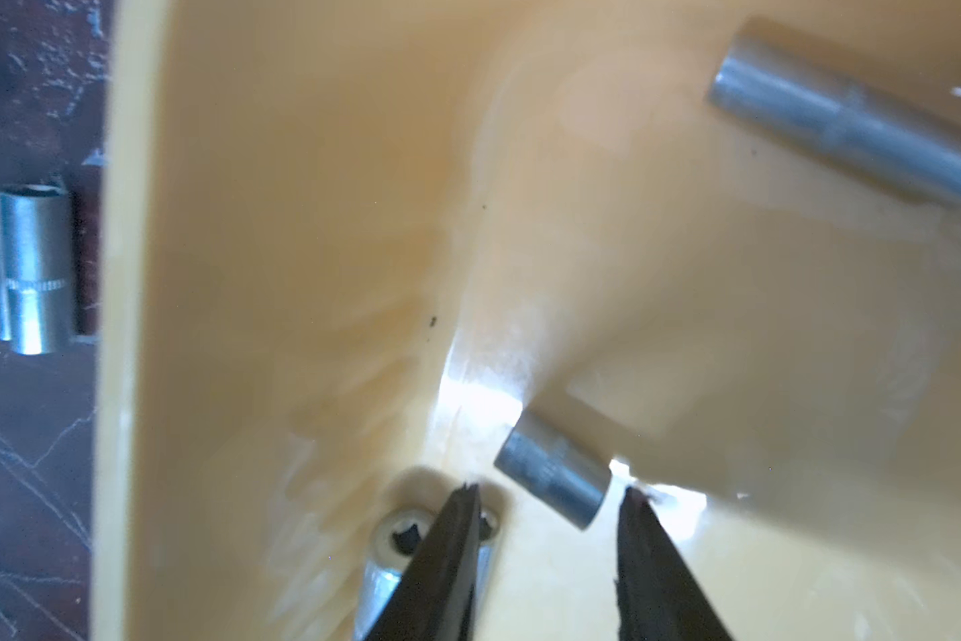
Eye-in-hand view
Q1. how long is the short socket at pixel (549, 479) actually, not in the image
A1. 2.6 centimetres

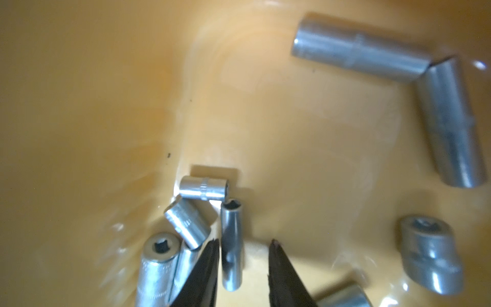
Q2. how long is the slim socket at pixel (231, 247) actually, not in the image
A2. 4.9 centimetres

